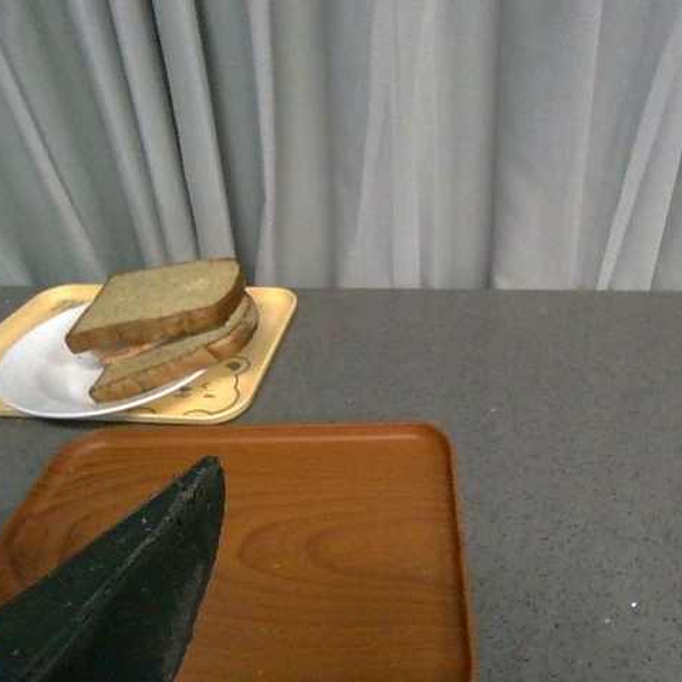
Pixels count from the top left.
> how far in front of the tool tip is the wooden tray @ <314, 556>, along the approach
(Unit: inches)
6.8 inches
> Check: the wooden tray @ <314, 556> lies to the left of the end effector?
yep
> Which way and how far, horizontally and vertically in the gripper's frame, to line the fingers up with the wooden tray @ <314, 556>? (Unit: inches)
left 2.8 inches, then down 9.0 inches
